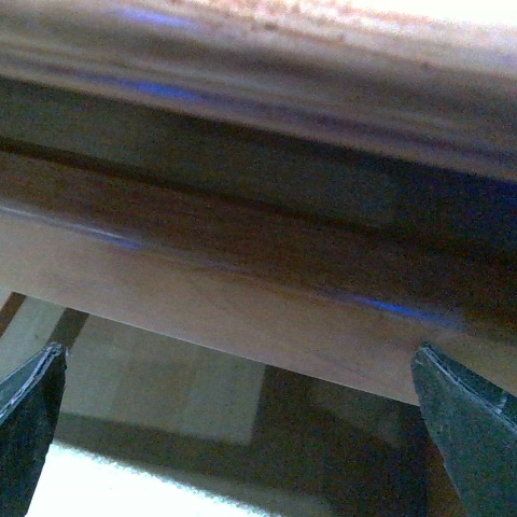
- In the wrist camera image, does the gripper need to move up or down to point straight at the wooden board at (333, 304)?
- Go up.
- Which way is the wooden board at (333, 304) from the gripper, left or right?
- Confirmed: right.
